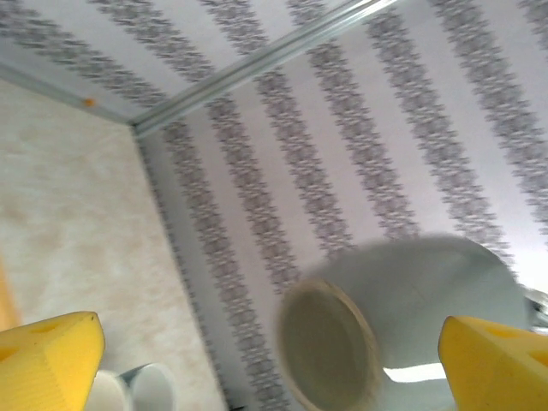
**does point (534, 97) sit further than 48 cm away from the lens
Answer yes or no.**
yes

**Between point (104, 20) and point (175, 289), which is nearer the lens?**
point (104, 20)

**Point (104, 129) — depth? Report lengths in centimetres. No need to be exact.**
69 cm

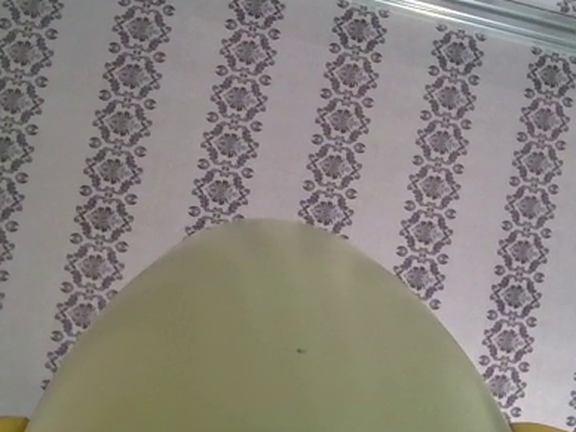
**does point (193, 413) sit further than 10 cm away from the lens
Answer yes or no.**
no

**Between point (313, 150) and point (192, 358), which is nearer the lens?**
point (192, 358)

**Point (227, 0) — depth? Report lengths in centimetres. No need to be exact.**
74 cm

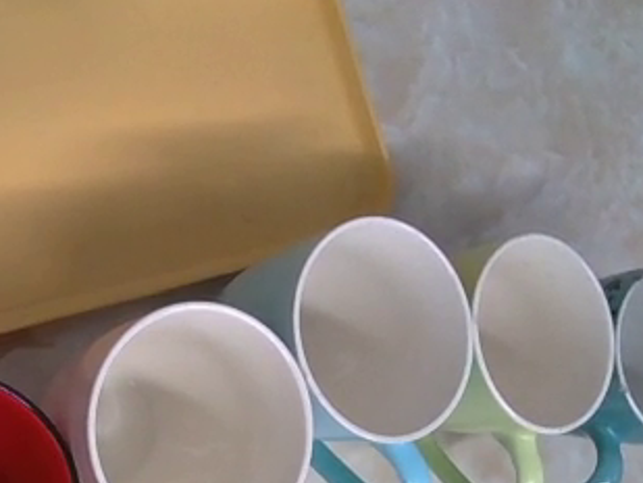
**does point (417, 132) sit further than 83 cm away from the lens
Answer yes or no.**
no

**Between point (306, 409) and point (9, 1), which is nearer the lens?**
point (306, 409)

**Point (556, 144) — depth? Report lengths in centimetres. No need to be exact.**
55 cm

